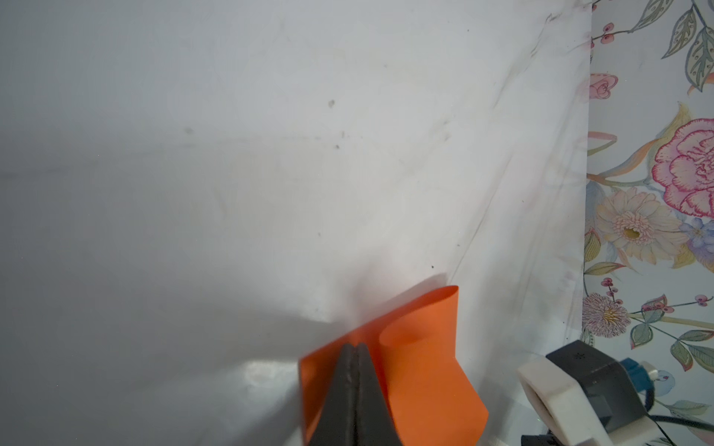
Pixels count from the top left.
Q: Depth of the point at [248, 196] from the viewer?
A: 2.7 in
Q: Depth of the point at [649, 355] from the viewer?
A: 19.8 in
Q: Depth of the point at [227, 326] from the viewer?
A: 2.7 in
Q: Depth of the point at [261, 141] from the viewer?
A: 2.8 in
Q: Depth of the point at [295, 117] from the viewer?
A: 3.0 in
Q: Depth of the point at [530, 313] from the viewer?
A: 10.4 in
